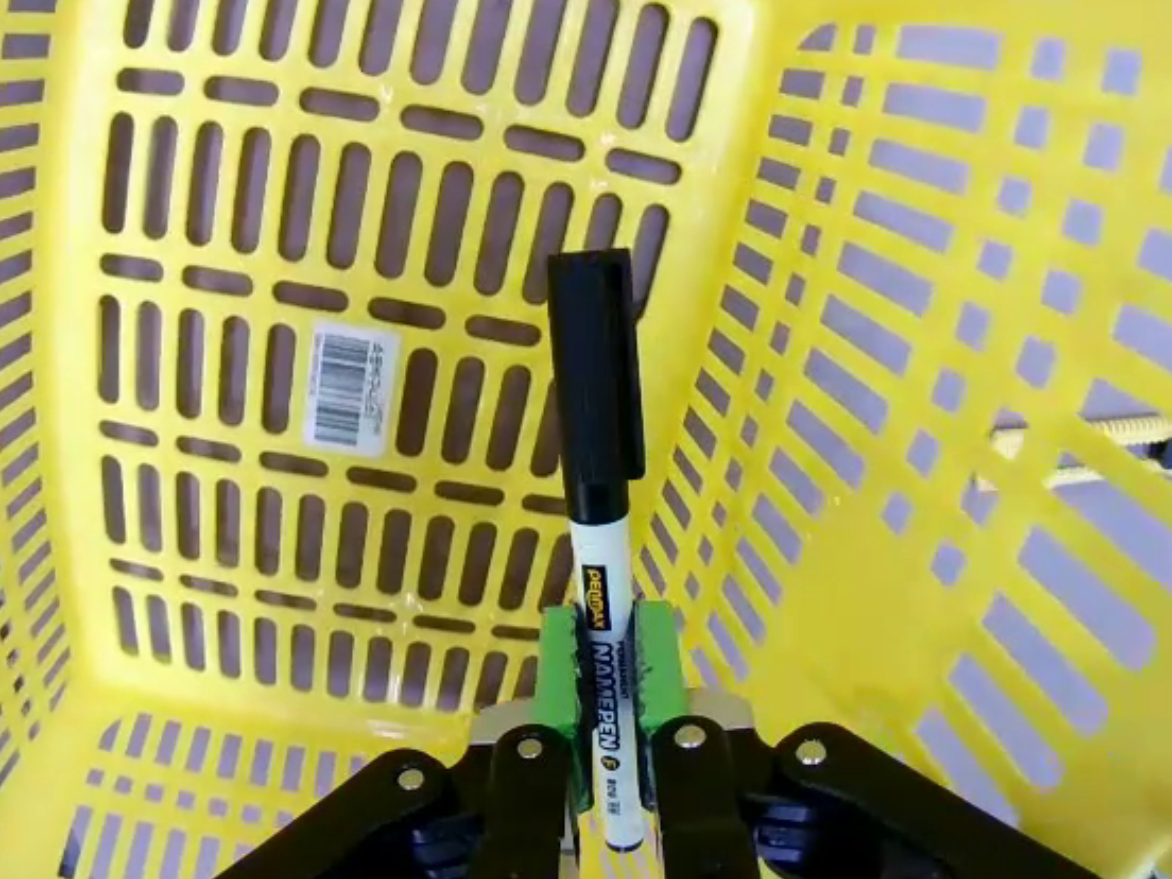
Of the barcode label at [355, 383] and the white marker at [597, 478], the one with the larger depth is the barcode label.
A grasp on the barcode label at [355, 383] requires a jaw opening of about 2.3 cm.
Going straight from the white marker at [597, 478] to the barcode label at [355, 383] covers 10.6 cm.
